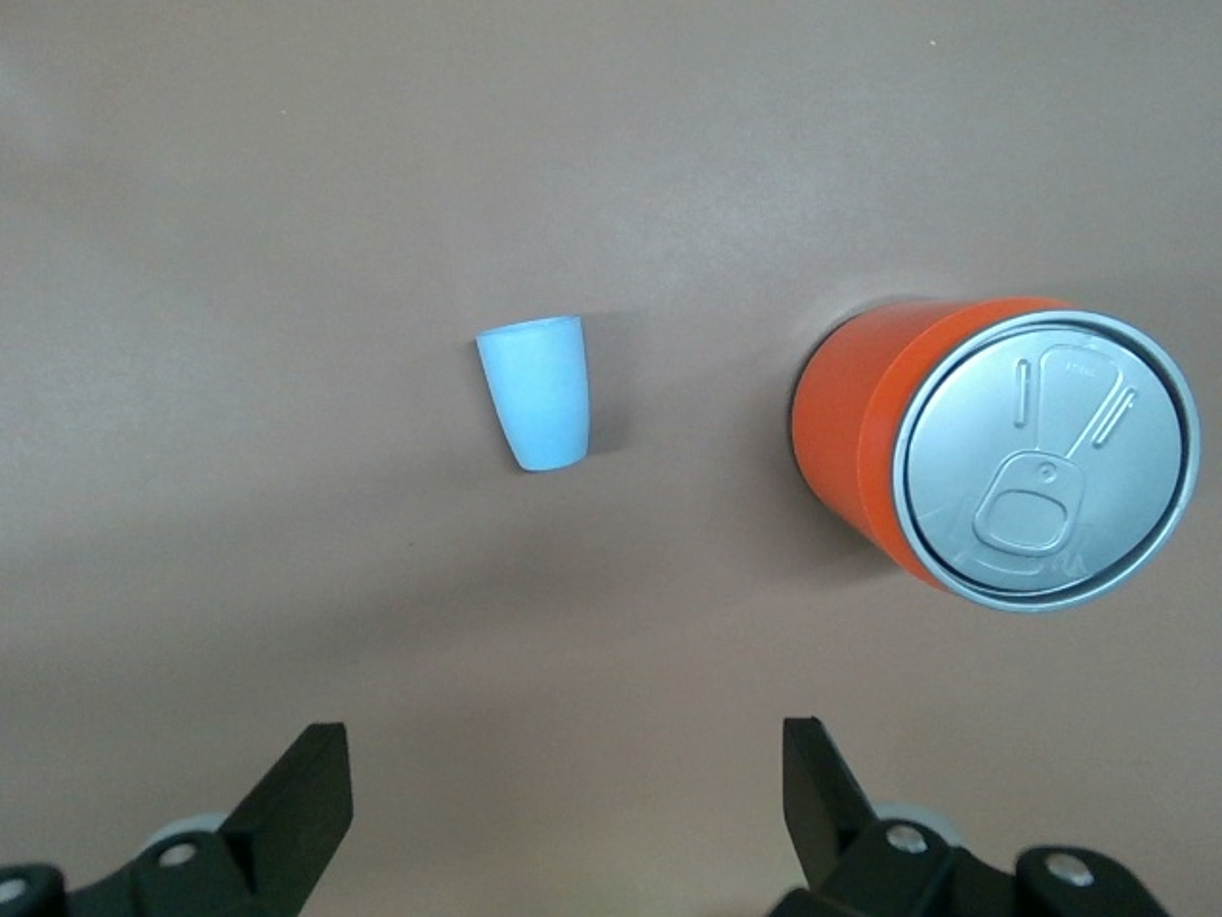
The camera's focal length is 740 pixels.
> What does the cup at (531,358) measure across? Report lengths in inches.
From the image, the width of the cup at (531,358) is estimated at 2.7 in.
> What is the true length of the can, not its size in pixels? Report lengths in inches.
Taking its longest dimension, the can measures about 9.6 in.
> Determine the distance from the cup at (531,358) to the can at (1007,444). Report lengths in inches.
Measured in 3D, the distance from the cup at (531,358) to the can at (1007,444) is 11.8 in.
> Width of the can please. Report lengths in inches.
The can measures 6.5 in across.
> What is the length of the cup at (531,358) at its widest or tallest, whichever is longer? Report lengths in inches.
End to end, the cup at (531,358) spans about 4.4 in.
